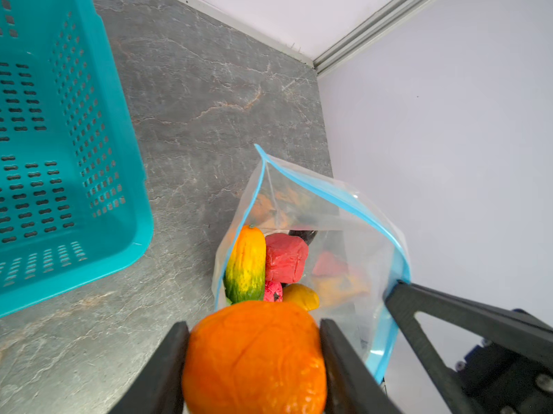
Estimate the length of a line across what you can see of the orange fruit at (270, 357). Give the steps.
True size ≈ 4.7 cm
Endpoints: (185, 357), (322, 357)
Apparent size = 322 − 185 = 137 px
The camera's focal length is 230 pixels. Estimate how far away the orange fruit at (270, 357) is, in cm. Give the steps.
Depth = focal length × true size / apparent size = 230 × 4.7 / 137 = 7.9 cm
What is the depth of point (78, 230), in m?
0.252
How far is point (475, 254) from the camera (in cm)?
45.0
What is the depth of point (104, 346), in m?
0.254
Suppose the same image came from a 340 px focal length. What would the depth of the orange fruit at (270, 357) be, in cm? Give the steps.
Depth = focal length × true size / apparent size = 340 × 4.7 / 137 = 11.7 cm
